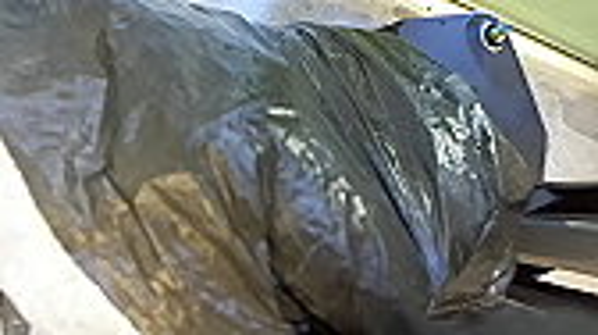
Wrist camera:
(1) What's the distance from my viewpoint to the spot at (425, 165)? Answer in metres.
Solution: 0.139
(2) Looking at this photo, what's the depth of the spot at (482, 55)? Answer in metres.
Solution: 0.537
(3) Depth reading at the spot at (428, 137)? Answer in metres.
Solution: 0.145
